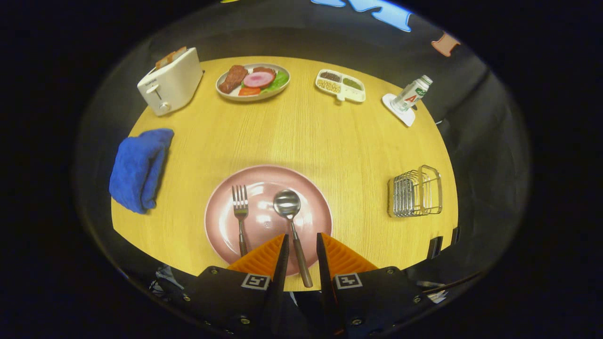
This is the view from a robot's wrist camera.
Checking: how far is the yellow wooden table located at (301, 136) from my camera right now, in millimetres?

Around 322 millimetres.

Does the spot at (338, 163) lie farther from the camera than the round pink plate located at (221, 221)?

Yep.

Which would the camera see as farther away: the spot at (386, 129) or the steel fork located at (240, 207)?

The spot at (386, 129).

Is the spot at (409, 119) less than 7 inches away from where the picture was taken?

Nope.

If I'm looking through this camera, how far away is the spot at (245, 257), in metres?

Around 0.095 metres.

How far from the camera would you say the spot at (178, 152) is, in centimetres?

Around 24.9 centimetres.

